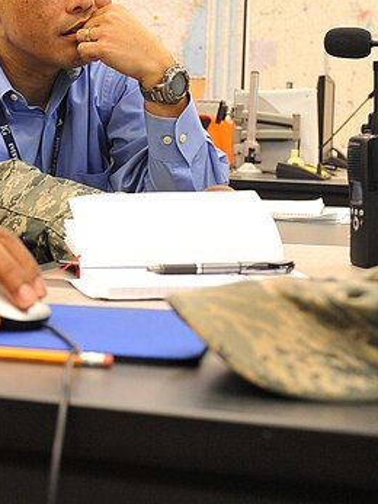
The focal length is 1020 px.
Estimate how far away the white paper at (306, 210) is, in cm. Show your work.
Edge pixels: (265, 207), (348, 211)
Actual size parallel to the image plane: about 16.5 cm
Apparent size = sqrt((348 - 265)^2 + (211 - 207)^2) = 83 px
Depth = focal length * actual size / apparent size = 1020 * 16.5 / 83 = 202.8 cm
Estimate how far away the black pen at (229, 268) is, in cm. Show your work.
Edge pixels: (148, 270), (294, 267)
Actual size parallel to the image plane: about 15.4 cm
Apparent size = sqrt((294 - 148)^2 + (270 - 267)^2) = 146 px
Depth = focal length * actual size / apparent size = 1020 * 15.4 / 146 = 107.6 cm
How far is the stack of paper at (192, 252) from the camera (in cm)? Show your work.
Edge pixels: (72, 249), (281, 242)
Actual size parallel to the image plane: about 23.5 cm
Apparent size = sqrt((281 - 72)^2 + (249 - 242)^2) = 209 px
Depth = focal length * actual size / apparent size = 1020 * 23.5 / 209 = 114.7 cm
